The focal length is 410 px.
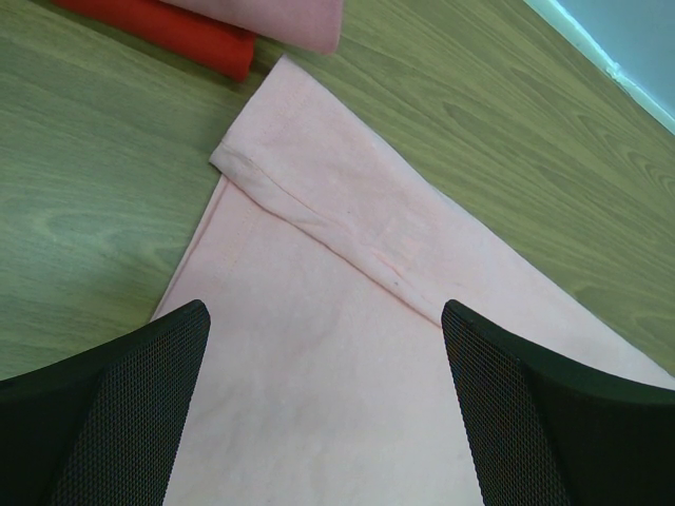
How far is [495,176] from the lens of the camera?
34.1 centimetres

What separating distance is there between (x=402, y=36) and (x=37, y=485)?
32.3cm

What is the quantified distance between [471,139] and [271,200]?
17.9 centimetres

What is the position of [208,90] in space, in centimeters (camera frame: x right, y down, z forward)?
(-7.5, -9.6, 23.4)

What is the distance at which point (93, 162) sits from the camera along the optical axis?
206 millimetres

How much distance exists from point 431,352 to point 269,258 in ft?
0.460

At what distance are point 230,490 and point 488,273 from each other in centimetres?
23.9

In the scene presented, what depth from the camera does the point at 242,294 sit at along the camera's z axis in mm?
239

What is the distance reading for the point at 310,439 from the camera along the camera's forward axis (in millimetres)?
254

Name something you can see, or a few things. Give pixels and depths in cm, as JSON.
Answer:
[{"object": "folded sleeve", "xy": [316, 200], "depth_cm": 26.1}]

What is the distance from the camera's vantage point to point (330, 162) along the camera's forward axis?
0.266m

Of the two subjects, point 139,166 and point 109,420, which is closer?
point 109,420

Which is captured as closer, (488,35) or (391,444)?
(391,444)

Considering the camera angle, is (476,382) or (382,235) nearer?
(476,382)

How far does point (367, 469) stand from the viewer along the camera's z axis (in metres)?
0.272

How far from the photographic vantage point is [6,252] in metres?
0.188

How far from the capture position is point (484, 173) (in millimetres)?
335

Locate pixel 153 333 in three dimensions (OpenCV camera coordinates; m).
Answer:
(-0.050, 0.020, 0.110)
